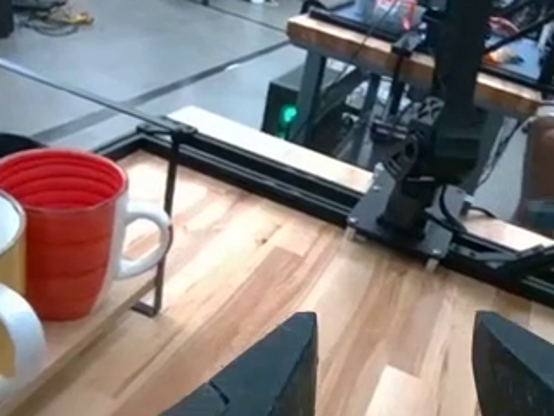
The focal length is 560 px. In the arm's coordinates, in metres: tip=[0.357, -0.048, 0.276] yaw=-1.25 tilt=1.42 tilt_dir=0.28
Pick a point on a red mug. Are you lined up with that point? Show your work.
Red mug: pixel (68, 184)
Going straight down, the gripper lands: below the picture
Error right in the picture: about -0.190 m
Error up in the picture: about 0.291 m
Picture right, in the arm's axes = (cos(yaw), sin(yaw)) = (cos(-1.25), sin(-1.25)) = (0.315, -0.949)
Picture up, in the arm's axes = (-sin(yaw), cos(yaw)) = (0.949, 0.315)
Move = error right * picture right + error up * picture up = -0.190 * (0.315, -0.949) + 0.291 * (0.949, 0.315) = (0.216, 0.272) m
Target = tip + move = (0.357, -0.048) + (0.216, 0.272) = (0.573, 0.224) m
Distance to move = sqrt(0.216^2 + 0.272^2) = 0.347 m
Lined up (within 0.02 m)? 0.347 >= 0.02, so no
